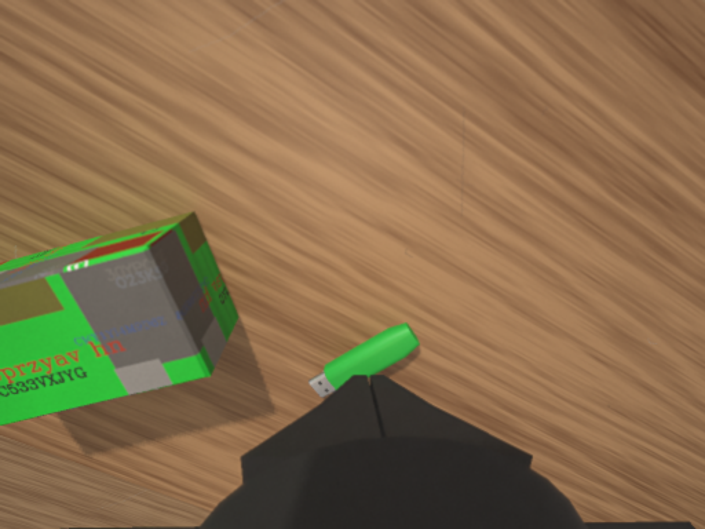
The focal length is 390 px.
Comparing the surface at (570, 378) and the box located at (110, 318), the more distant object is the surface at (570, 378).
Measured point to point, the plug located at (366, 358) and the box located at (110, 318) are 2.8 inches apart.
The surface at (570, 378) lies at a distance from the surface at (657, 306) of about 1.4 inches.
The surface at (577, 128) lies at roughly 4.2 inches from the camera.
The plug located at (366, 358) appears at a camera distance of 4.8 inches.
